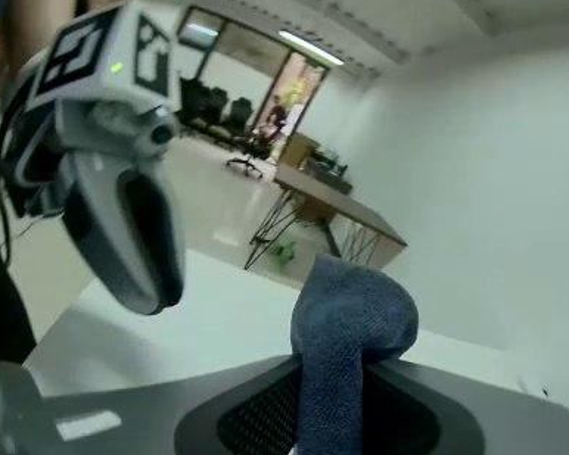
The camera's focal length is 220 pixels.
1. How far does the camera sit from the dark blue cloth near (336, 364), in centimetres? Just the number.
6.7
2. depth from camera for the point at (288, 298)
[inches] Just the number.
15.4
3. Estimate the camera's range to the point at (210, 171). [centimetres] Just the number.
308.0
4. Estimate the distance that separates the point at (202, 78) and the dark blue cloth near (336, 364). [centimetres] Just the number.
513.6
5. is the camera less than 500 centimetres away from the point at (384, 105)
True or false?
True
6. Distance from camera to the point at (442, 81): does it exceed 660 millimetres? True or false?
True
